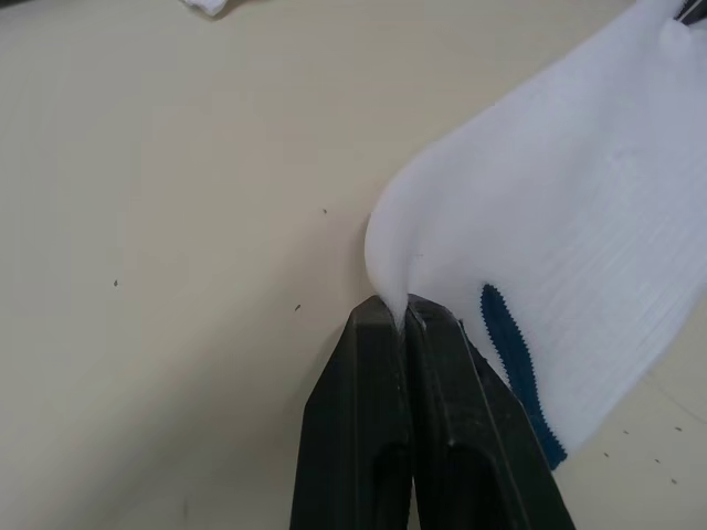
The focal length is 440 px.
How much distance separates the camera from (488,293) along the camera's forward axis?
0.344 feet

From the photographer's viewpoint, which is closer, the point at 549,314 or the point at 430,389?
the point at 430,389

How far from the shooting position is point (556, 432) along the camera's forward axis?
9.2cm

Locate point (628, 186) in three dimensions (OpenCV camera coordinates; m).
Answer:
(0.079, -0.023, 0.124)

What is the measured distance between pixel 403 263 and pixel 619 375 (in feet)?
0.181

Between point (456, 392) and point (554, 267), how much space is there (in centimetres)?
6.1

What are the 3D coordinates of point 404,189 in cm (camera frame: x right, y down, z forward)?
(1.3, -1.9, 10.9)

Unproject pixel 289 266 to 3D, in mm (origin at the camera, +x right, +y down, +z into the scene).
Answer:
(-17, 1, 116)

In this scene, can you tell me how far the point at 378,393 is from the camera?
0.205 feet

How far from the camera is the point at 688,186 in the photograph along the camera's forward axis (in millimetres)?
126

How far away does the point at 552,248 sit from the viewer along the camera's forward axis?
11.2cm

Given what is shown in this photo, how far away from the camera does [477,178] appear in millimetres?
120

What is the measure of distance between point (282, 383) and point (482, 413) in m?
0.058

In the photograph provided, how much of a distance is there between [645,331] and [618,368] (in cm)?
1.4

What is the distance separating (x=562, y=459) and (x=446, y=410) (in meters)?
0.050

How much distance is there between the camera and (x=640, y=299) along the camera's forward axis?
0.351 feet

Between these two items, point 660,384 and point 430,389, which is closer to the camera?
point 430,389

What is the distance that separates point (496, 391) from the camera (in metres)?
0.065

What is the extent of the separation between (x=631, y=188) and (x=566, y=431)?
74mm

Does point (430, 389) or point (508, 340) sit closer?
point (430, 389)

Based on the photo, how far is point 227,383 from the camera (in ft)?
0.346
